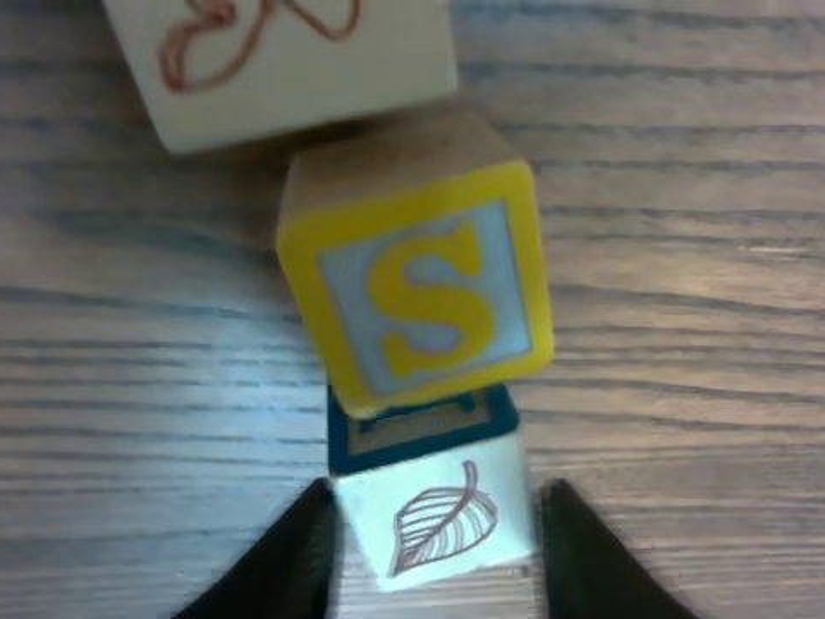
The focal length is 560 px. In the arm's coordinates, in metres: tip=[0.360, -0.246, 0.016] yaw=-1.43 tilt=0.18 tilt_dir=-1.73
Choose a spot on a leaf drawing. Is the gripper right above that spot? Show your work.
Leaf drawing: at (435, 518)
Spot straight below the gripper: (427, 508)
Offset right in the image ≈ 0.001 m
Offset up in the image ≈ 0.004 m
Image right, in the arm's axes = (cos(yaw), sin(yaw)) = (cos(-1.43), sin(-1.43)) = (0.140, -0.990)
Image up, in the arm's axes = (-sin(yaw), cos(yaw)) = (0.990, 0.140)
Move = offset right × image right + offset up × image up = 0.001 × (0.140, -0.990) + 0.004 × (0.990, 0.140) = (0.004, 0.000) m
New position = tip + move = (0.360, -0.246) + (0.004, 0.000) = (0.364, -0.246) m
Length of the move = √(0.004² + 0.000²) = 0.004 m
Lined up (within 0.02 m)? 0.004 < 0.02, so yes
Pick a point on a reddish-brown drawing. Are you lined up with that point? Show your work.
Reddish-brown drawing: at (172, 62)
Spot straight below the gripper: (427, 508)
Offset right in the image ≈ -0.024 m
Offset up in the image ≈ 0.071 m
Image right, in the arm's axes = (cos(yaw), sin(yaw)) = (cos(-1.43), sin(-1.43)) = (0.140, -0.990)
Image up, in the arm's axes = (-sin(yaw), cos(yaw)) = (0.990, 0.140)
Move = offset right × image right + offset up × image up = -0.024 × (0.140, -0.990) + 0.071 × (0.990, 0.140) = (0.067, 0.034) m
New position = tip + move = (0.360, -0.246) + (0.067, 0.034) = (0.427, -0.212) m
Length of the move = √(0.067² + 0.034²) = 0.075 m
Lined up (within 0.02 m)? 0.075 ≥ 0.02, so no
